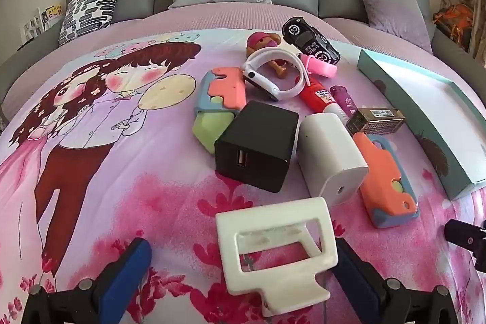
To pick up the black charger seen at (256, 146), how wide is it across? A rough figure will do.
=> ~4 centimeters
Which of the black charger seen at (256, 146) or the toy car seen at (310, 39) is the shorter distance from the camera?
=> the black charger
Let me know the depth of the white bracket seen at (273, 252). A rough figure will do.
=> ~10 centimeters
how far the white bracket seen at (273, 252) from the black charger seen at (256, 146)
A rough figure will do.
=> ~6 centimeters
